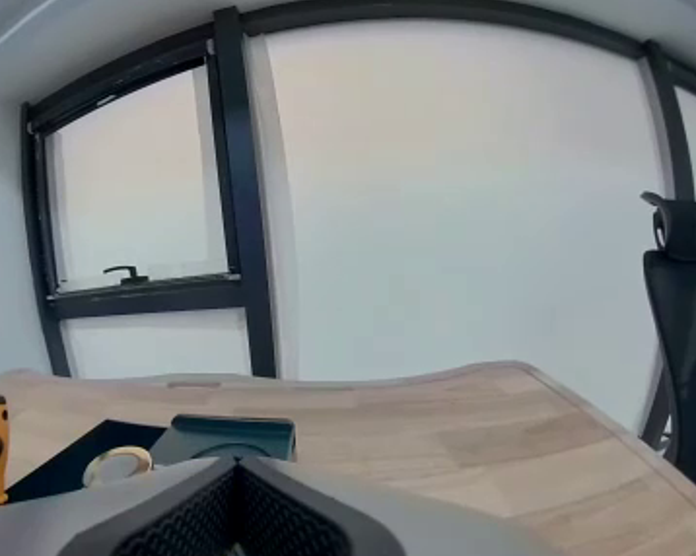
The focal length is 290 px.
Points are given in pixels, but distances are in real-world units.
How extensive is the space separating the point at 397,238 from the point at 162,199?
73.4 centimetres

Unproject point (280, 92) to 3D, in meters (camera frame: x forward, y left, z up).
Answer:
(0.813, 0.168, 0.566)

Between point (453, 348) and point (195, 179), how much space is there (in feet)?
3.13

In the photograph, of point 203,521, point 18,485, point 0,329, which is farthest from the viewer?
point 0,329

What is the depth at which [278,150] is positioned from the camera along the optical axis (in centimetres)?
82.9

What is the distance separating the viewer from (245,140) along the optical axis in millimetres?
729

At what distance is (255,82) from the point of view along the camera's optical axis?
0.80 meters

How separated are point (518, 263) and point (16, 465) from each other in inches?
49.03

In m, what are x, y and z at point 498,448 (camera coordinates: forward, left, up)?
(0.332, -0.197, -0.197)

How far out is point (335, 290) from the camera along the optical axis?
878 mm

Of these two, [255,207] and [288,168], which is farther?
[288,168]

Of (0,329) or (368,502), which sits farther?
(0,329)

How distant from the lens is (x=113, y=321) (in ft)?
2.57

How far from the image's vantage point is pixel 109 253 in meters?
0.79

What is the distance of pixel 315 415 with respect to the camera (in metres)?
0.41

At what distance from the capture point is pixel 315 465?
30.1 cm

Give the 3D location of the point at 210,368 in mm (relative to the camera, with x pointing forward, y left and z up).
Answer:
(841, 430, -294)

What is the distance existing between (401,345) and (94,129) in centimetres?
127.8

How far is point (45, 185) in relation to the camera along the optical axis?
700 mm

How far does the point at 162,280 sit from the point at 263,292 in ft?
1.17

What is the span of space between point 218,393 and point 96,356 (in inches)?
30.02

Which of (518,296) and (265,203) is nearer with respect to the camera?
(265,203)

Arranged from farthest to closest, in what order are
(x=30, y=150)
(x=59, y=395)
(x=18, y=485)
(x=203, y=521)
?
(x=30, y=150) → (x=59, y=395) → (x=18, y=485) → (x=203, y=521)
